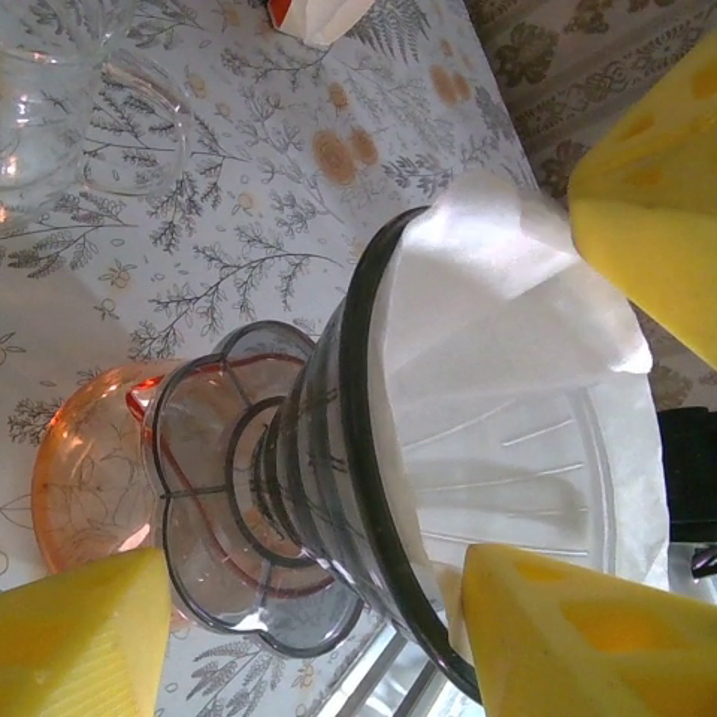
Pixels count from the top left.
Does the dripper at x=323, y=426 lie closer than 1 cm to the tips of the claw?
nope
